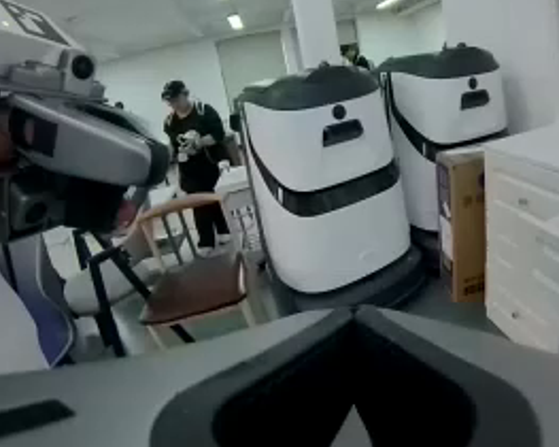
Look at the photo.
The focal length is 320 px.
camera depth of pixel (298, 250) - 1241mm
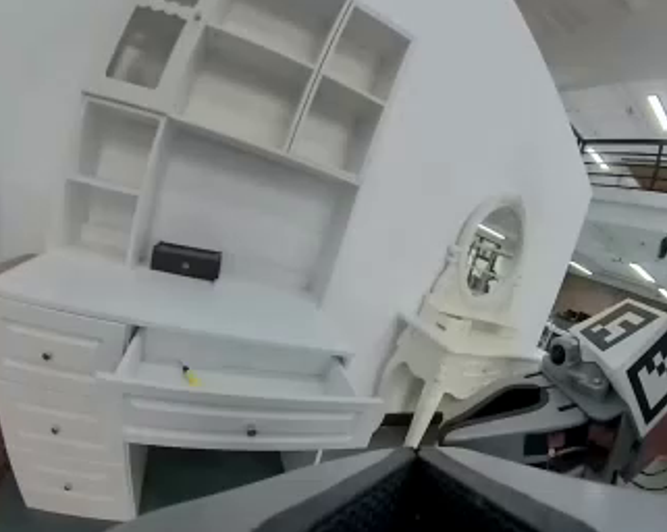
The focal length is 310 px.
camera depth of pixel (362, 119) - 1281mm
